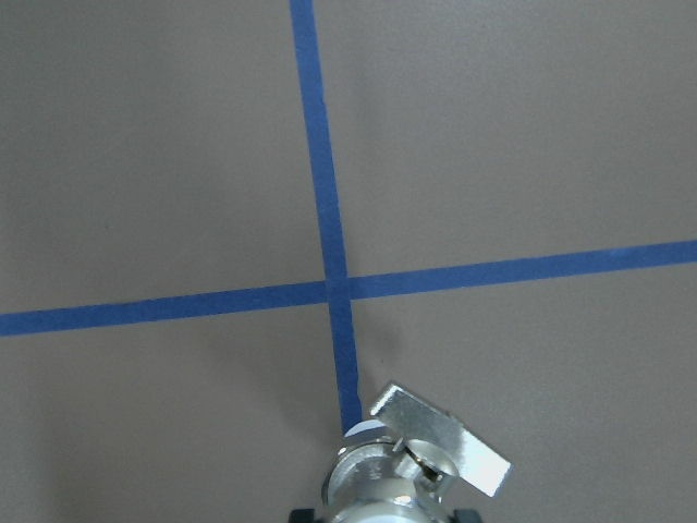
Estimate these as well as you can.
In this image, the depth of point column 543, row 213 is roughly 22.4 cm.
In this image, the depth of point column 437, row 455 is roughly 17.0 cm.
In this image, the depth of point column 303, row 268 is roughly 22.5 cm.
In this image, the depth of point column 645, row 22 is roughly 21.9 cm.
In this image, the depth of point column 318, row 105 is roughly 22.1 cm.
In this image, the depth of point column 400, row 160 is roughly 22.3 cm.
